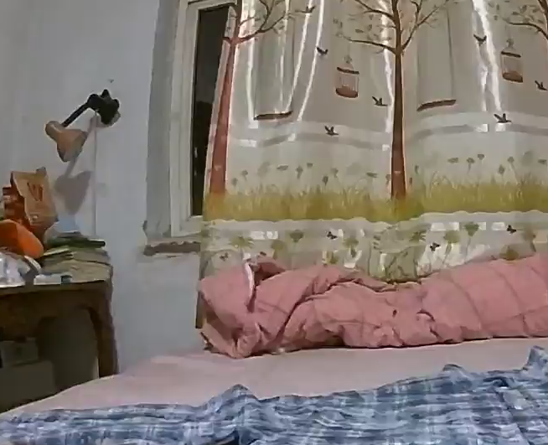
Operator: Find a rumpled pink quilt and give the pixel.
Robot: x=545, y=302
